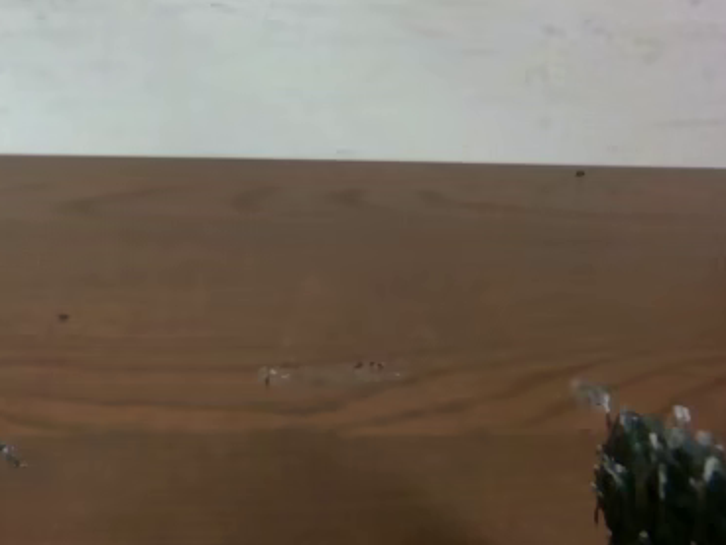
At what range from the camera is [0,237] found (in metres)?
0.442

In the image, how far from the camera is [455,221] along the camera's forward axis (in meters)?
0.546

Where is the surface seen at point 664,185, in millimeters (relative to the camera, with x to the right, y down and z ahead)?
(284, -84, 654)

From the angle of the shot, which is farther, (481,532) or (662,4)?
(662,4)

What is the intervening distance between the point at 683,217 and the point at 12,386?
0.554 meters

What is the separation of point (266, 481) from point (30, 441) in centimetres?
11.8

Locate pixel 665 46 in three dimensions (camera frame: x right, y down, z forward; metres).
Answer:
(0.274, -0.208, 0.620)

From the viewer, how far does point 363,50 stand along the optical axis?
0.570 meters

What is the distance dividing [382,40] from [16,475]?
0.454m

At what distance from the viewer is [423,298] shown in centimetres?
44.4

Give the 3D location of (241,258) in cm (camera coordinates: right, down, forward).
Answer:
(-8.9, -1.0, 45.6)

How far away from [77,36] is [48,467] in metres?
0.390

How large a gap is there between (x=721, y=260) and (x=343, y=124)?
0.328 m

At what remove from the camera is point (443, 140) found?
632 mm

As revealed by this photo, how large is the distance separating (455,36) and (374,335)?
315 millimetres

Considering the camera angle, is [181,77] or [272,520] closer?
[272,520]

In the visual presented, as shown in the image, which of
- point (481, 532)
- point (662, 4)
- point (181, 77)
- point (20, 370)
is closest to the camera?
point (481, 532)

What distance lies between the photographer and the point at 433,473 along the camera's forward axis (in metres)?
0.318

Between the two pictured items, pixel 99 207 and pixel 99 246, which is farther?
pixel 99 207

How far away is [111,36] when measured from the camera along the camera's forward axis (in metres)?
0.522

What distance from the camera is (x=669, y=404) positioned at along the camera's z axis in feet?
1.265

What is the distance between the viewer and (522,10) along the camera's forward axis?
1.898ft

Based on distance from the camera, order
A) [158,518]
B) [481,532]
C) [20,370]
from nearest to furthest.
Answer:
[158,518]
[481,532]
[20,370]
